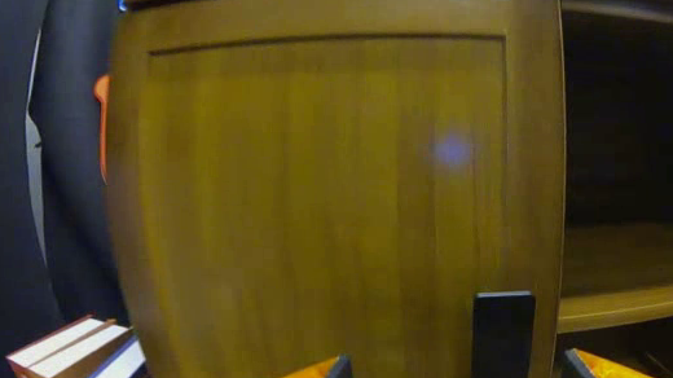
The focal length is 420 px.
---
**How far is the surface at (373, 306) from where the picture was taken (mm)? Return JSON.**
{"result_mm": 221}

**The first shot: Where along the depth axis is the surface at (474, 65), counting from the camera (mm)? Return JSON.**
{"result_mm": 199}

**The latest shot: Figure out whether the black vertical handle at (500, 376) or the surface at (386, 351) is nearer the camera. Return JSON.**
{"result": "black vertical handle at (500, 376)"}

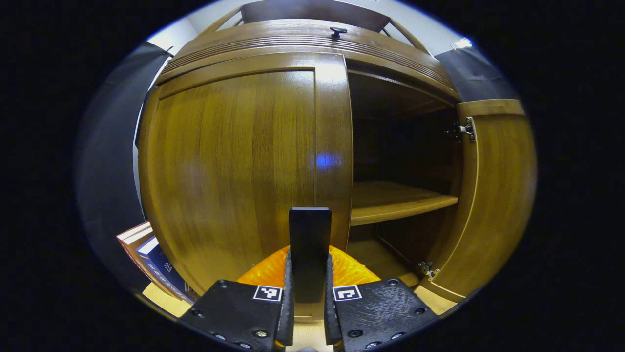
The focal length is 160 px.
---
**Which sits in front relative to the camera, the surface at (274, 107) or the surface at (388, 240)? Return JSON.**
{"result": "surface at (274, 107)"}

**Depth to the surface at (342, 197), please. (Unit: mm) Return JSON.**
{"result_mm": 144}

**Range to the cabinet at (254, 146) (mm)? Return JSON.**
{"result_mm": 133}

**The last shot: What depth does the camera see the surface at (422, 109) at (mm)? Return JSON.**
{"result_mm": 260}

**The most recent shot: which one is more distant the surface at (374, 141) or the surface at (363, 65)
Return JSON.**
{"result": "surface at (374, 141)"}

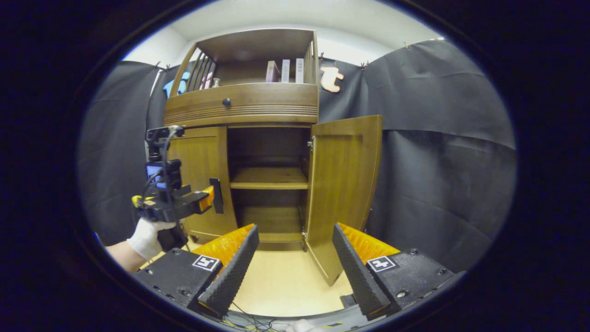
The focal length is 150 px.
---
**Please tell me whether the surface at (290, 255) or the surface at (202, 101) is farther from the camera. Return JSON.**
{"result": "surface at (290, 255)"}

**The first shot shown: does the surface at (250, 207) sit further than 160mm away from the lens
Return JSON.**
{"result": true}

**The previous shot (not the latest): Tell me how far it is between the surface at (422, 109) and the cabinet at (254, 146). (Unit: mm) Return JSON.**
{"result_mm": 365}

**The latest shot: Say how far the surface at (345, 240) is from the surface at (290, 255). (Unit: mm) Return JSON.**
{"result_mm": 518}

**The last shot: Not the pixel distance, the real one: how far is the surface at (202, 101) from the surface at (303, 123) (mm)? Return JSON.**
{"result_mm": 378}

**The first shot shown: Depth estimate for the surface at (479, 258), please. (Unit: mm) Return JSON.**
{"result_mm": 208}

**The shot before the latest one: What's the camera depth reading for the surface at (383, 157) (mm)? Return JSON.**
{"result_mm": 518}

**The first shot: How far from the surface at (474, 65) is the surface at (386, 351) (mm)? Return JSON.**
{"result_mm": 189}

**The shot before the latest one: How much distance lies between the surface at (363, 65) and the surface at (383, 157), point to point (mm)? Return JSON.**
{"result_mm": 423}

